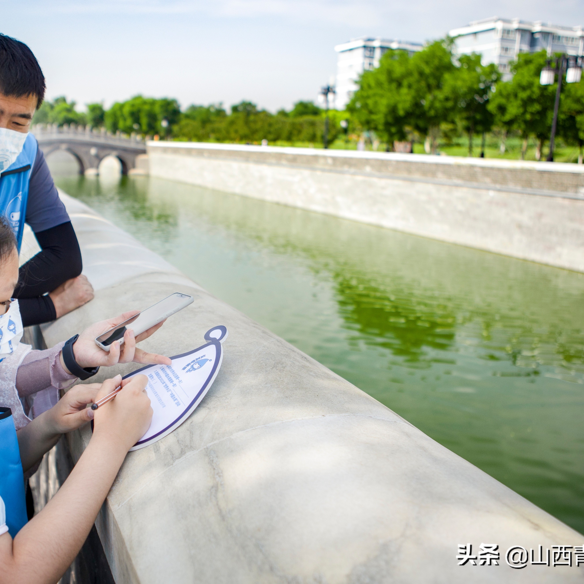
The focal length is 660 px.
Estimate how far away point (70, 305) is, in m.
1.307
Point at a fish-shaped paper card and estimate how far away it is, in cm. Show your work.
Position in the image: (180, 385)
Edges: (132, 450), (223, 326)
Size in the image = √((223 - 132)² + (450 - 326)²) = 154 px
Physical size ≈ 20.8 cm
Depth = focal length · physical size / size in the image = 660 · 20.8 / 154 = 89.1 cm
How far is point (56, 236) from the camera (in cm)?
138.6
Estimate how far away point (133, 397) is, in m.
0.833
